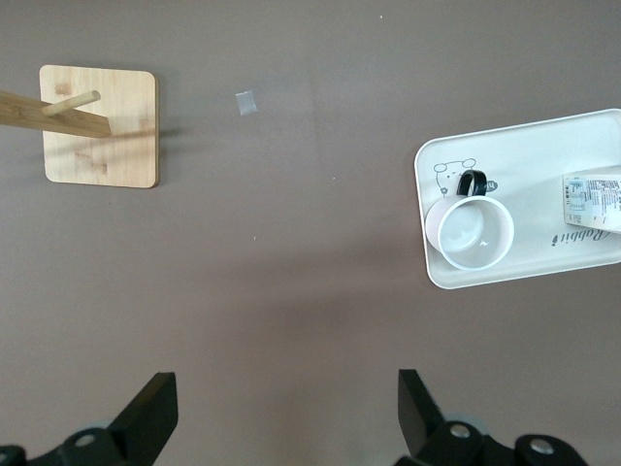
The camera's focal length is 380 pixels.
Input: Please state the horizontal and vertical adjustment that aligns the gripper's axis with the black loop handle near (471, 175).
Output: right by 21.9 cm, up by 11.5 cm
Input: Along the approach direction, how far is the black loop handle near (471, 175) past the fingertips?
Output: 34.4 cm
